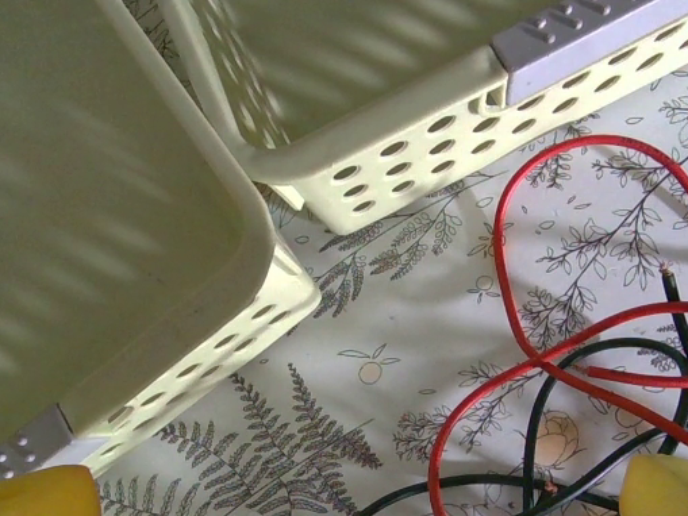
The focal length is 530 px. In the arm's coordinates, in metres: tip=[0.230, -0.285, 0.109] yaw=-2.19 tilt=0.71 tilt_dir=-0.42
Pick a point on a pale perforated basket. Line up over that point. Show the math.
Pale perforated basket: at (357, 88)
Going straight down, the gripper lands at: (402, 456)
Offset right in the picture ≈ -0.011 m
Offset up in the picture ≈ 0.141 m
Picture right, in the arm's axes = (cos(yaw), sin(yaw)) = (cos(-2.19), sin(-2.19)) = (-0.580, -0.814)
Picture up, in the arm's axes = (-sin(yaw), cos(yaw)) = (0.814, -0.580)
Move = offset right × picture right + offset up × picture up = -0.011 × (-0.580, -0.814) + 0.141 × (0.814, -0.580) = (0.121, -0.073) m
Target = tip + move = (0.230, -0.285) + (0.121, -0.073) = (0.351, -0.358) m
Length of the move = √(0.121² + (-0.073)²) = 0.141 m
Already lined up (within 0.02 m)? 0.141 ≥ 0.02, so no
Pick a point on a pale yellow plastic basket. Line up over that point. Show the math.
Pale yellow plastic basket: at (102, 266)
Going straight down, the gripper lands at: (402, 456)
Offset right in the picture ≈ -0.120 m
Offset up in the picture ≈ 0.075 m
Picture right, in the arm's axes = (cos(yaw), sin(yaw)) = (cos(-2.19), sin(-2.19)) = (-0.580, -0.814)
Picture up, in the arm's axes = (-sin(yaw), cos(yaw)) = (0.814, -0.580)
Move = offset right × picture right + offset up × picture up = -0.120 × (-0.580, -0.814) + 0.075 × (0.814, -0.580) = (0.131, 0.054) m
Target = tip + move = (0.230, -0.285) + (0.131, 0.054) = (0.361, -0.231) m
Length of the move = √(0.131² + 0.054²) = 0.142 m
Already lined up (within 0.02 m)? 0.142 ≥ 0.02, so no
